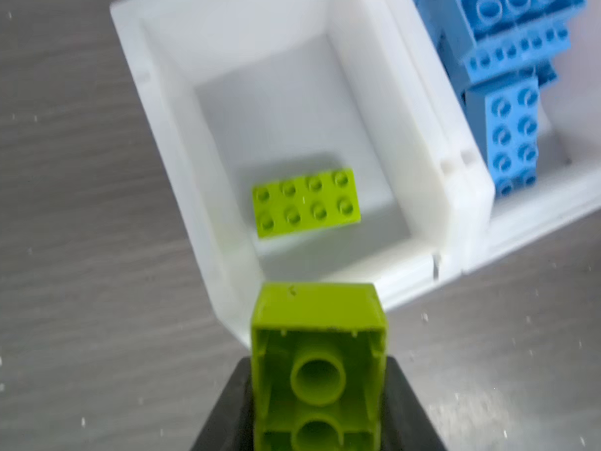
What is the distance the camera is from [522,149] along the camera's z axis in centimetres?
18.2

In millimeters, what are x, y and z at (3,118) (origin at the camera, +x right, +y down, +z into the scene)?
(-202, -69, 229)

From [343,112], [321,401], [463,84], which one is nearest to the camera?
[321,401]

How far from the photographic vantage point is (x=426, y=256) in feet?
0.578

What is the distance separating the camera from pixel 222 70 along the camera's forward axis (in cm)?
21.3

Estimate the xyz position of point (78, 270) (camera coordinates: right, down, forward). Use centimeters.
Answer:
(-14.4, 2.6, 22.7)

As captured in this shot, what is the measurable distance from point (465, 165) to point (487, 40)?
2.46 inches

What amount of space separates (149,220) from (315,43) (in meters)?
0.158

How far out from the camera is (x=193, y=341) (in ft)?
0.737

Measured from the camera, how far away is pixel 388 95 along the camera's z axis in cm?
15.8

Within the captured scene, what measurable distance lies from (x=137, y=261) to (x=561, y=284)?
0.924ft

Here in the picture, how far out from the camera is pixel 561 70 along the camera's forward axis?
7.53 inches

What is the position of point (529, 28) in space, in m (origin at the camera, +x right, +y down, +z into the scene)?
(0.117, -0.094, 0.155)

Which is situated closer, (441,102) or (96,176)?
(441,102)

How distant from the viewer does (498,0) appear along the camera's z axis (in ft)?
0.492

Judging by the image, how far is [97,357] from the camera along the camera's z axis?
22.6cm

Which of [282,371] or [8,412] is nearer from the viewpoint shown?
[282,371]

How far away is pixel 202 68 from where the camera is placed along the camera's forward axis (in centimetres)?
20.3

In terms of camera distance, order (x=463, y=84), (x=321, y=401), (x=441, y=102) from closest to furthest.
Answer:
(x=321, y=401), (x=441, y=102), (x=463, y=84)

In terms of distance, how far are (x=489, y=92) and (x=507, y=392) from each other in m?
0.177

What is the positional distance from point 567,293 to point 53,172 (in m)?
0.352

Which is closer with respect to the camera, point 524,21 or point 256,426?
point 256,426

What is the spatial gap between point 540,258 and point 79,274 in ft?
1.001
